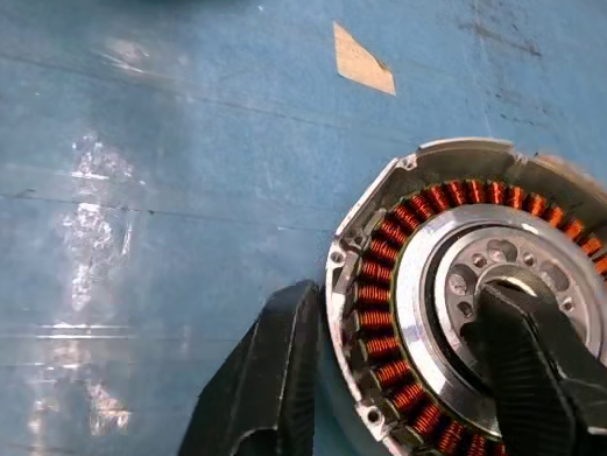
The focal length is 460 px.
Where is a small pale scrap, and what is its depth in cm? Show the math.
Pixel: (358, 64)
Edge pixels: (335, 45), (389, 94)
Span in the image = √((389 − 335)² + (94 − 45)²) = 73 px
True span ≈ 2.8 cm
Distance = focal length × true span ÷ span in the image = 460 × 2.8 ÷ 73 = 17.6 cm
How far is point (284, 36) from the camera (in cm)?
16.4
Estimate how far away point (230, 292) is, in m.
0.120
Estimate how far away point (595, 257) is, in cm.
12.1
